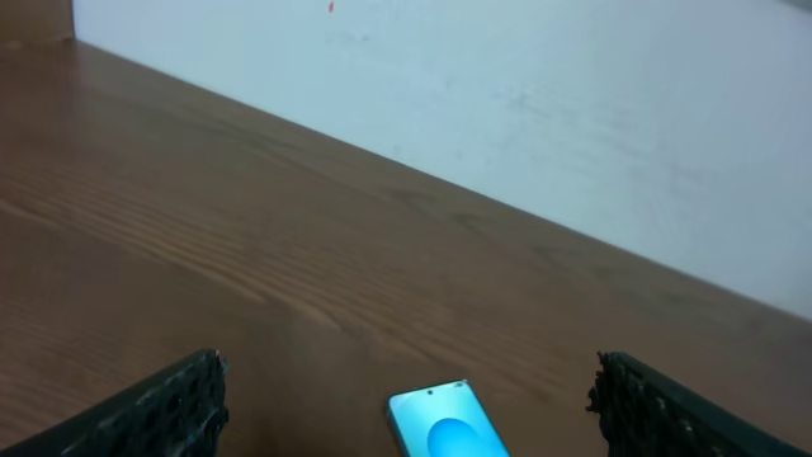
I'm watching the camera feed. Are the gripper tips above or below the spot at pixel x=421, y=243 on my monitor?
In the picture, the gripper tips are below the spot at pixel x=421, y=243.

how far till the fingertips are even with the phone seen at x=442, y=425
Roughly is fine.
The forward offset of the phone seen at x=442, y=425 from the gripper's fingertips along the tool axis is 11cm.

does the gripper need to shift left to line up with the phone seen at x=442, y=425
no

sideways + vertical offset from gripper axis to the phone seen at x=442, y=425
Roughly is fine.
Aligning the claw with the phone seen at x=442, y=425 in the end effector's frame takes 2cm to the right and 16cm down.

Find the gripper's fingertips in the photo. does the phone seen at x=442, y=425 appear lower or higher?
In the photo, the phone seen at x=442, y=425 appears lower than the gripper's fingertips.

